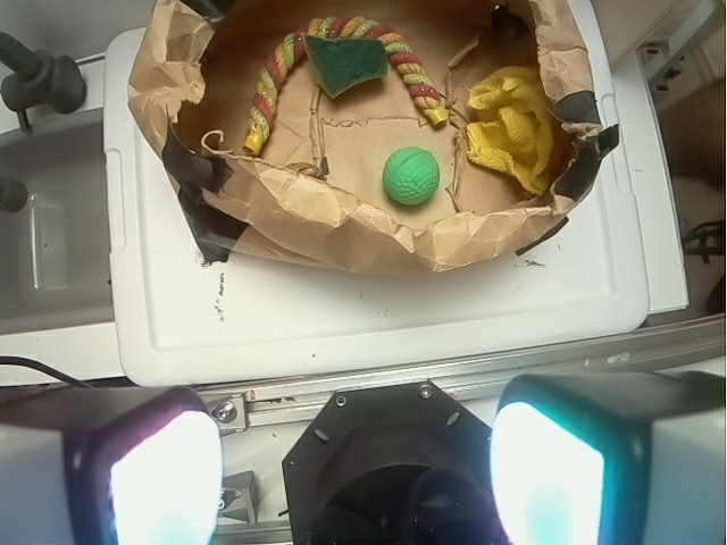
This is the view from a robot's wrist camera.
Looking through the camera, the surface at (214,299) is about 295 millimeters away.
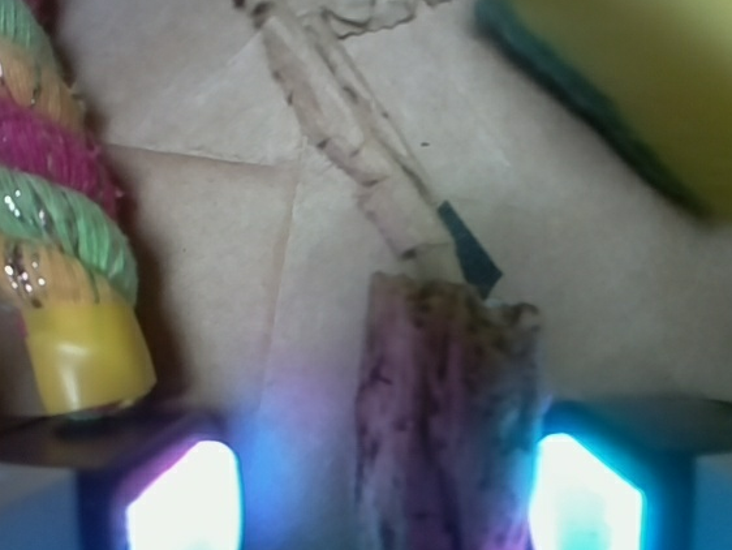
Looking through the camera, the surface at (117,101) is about 62 millimeters away.
